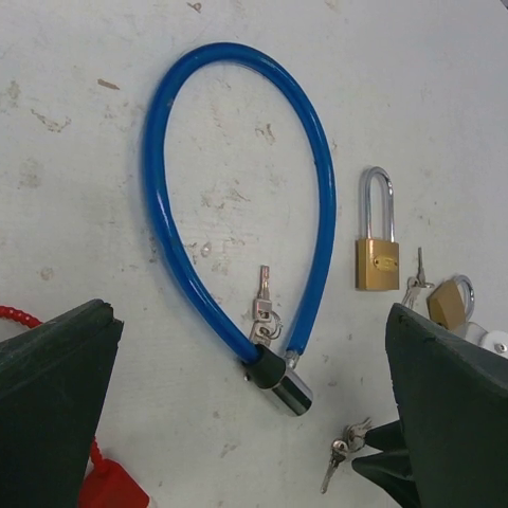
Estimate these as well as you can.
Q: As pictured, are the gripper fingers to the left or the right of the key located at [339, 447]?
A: left
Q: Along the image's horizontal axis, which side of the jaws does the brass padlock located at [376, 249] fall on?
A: right
